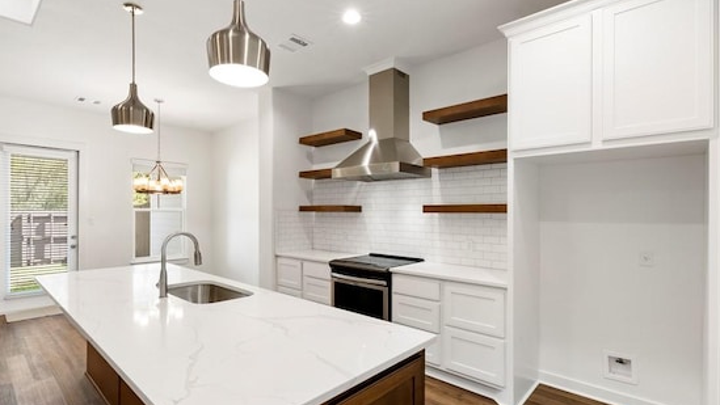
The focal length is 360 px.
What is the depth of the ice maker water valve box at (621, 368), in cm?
248.9
